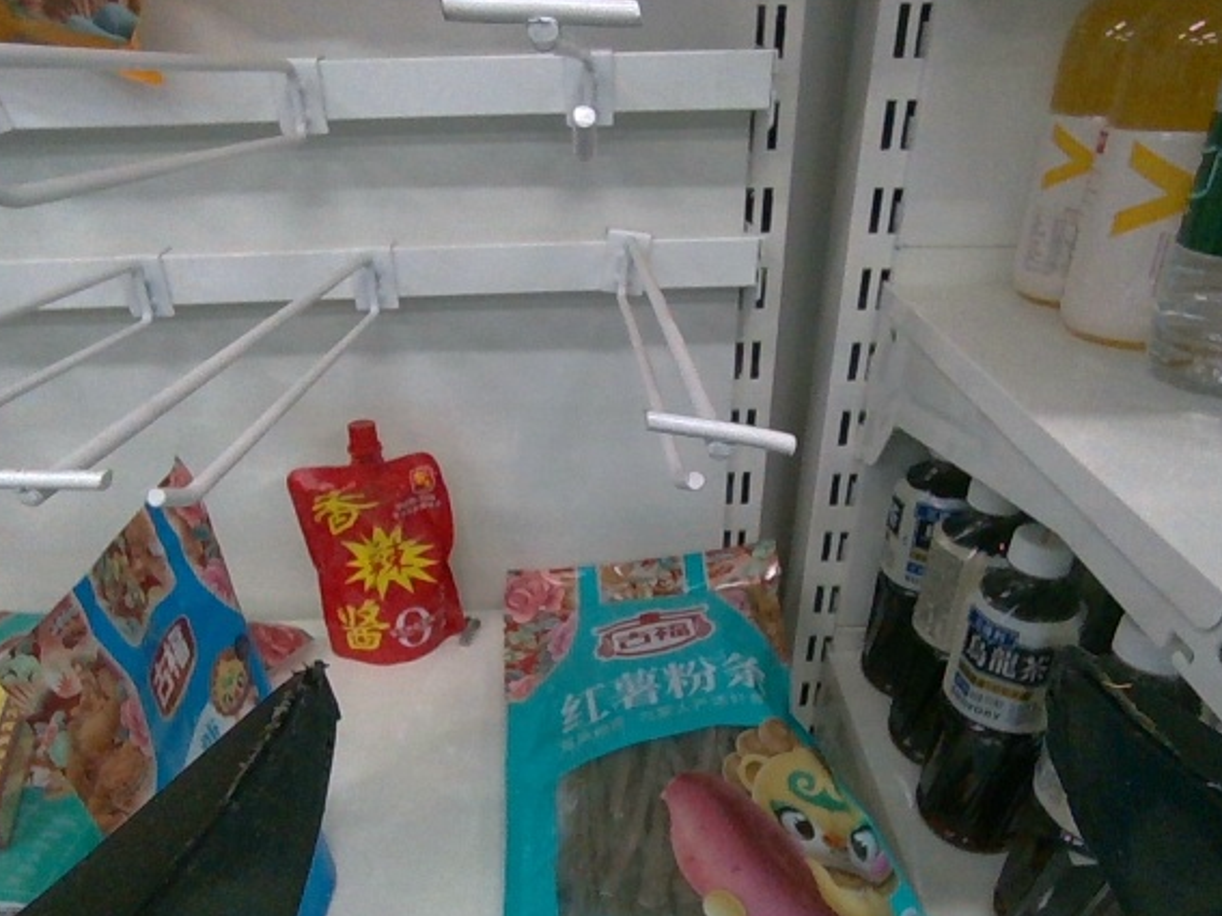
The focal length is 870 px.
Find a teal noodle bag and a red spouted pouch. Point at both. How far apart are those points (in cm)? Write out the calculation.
Teal noodle bag: at (697, 861), depth ≈ 40.5 cm
Red spouted pouch: at (376, 516), depth ≈ 55.8 cm
Gap across the image ≈ 25.0 cm
Depth gap = 55.8 - 40.5 = 15.3 cm
Straight-line distance = sqrt(gap across the image^2 + depth gap^2) = sqrt(25.0^2 + 15.3^2) = 29.3 cm
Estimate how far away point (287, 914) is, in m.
0.087
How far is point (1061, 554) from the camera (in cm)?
43.4
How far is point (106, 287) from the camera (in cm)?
49.8
